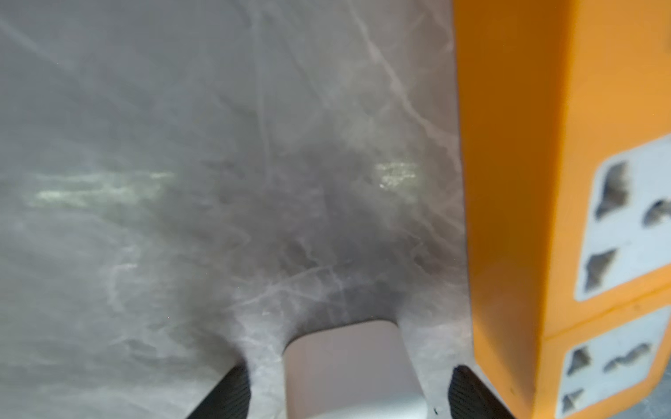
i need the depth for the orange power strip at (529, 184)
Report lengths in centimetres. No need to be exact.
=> About 6 cm.
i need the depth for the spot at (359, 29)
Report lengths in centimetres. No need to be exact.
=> About 6 cm.
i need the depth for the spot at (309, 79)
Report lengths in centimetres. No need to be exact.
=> About 7 cm.
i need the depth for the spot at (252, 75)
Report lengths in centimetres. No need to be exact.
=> About 6 cm.
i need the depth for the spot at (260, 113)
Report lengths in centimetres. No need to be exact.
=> About 7 cm.
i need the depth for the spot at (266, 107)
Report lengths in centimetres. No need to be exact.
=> About 7 cm.
